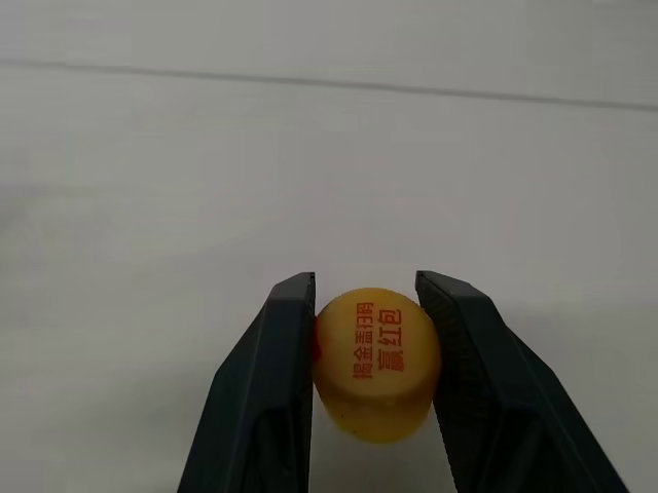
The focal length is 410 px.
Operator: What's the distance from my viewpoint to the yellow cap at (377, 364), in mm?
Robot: 73 mm.
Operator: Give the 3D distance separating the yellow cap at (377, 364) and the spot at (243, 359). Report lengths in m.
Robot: The distance is about 0.025 m.
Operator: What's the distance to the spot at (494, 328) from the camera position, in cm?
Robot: 6.9 cm from the camera.
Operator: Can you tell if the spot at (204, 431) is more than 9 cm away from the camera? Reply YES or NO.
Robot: NO
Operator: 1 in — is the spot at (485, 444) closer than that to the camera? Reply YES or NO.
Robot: NO
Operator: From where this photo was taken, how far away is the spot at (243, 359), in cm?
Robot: 6.5 cm.
